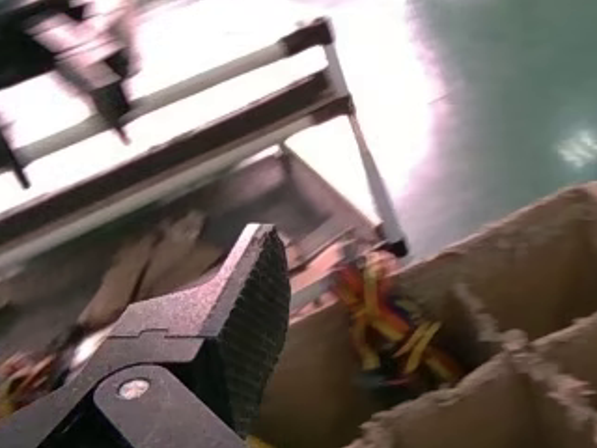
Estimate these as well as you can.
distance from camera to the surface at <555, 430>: 419 mm
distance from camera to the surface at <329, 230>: 1641 mm
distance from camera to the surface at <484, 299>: 493 mm
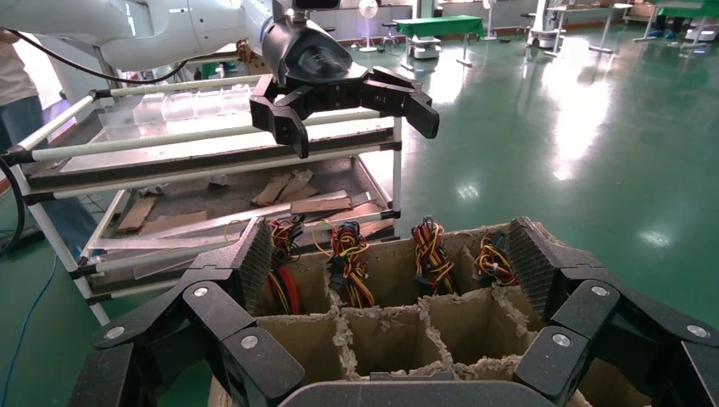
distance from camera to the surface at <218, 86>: 1558 mm
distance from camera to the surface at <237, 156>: 1097 mm
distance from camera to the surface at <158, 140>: 1009 mm
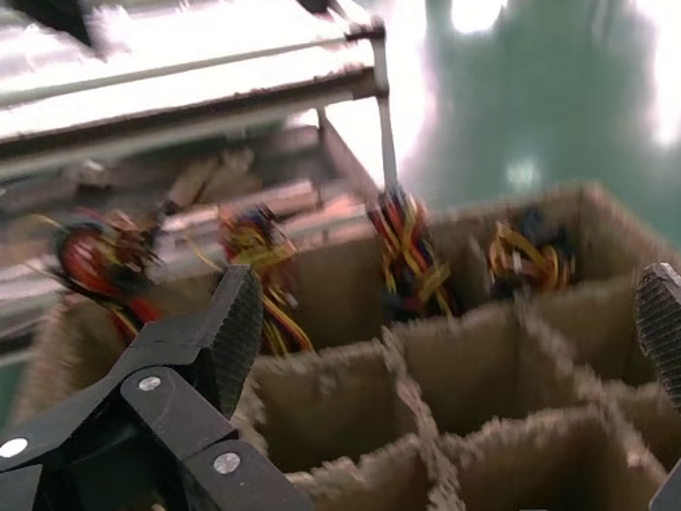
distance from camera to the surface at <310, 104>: 1128 mm
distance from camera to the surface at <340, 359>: 359 mm
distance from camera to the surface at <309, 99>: 1120 mm
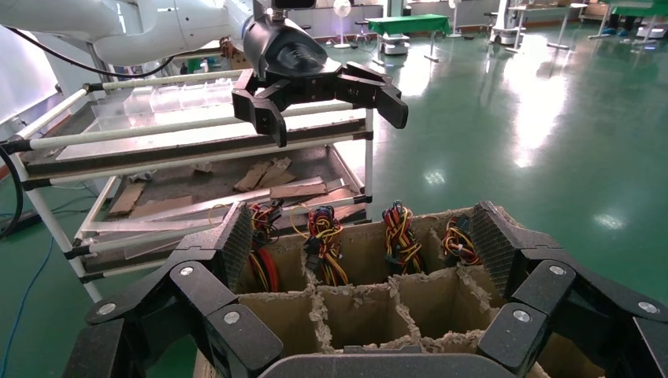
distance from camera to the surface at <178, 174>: 1755 mm
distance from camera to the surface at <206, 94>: 1440 mm
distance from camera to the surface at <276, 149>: 1150 mm
